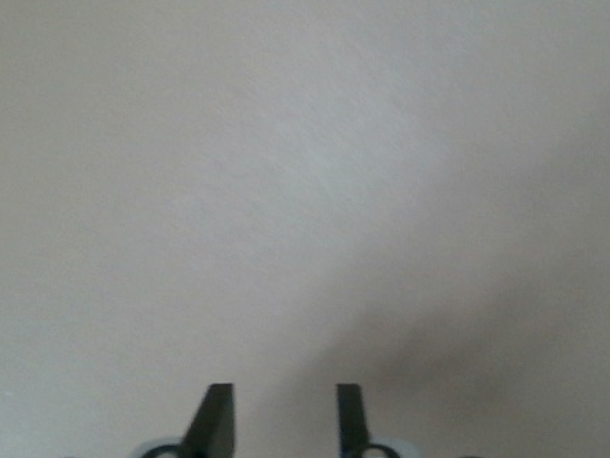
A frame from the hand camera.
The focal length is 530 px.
1. Which is closer to where the photo was taken from, the point at column 410, row 447 or the point at column 110, row 363?
The point at column 410, row 447
2. Let me know the depth of the point at column 125, row 99.
26.9 cm
3. Estimate how far from the lens the point at column 548, row 168 is.
25.3 cm
4. Where along the depth axis is the point at column 84, row 432, counting from the camera?
28.2 cm
5. I want to know how far the point at column 36, row 171 is from the camera.
27.7 cm
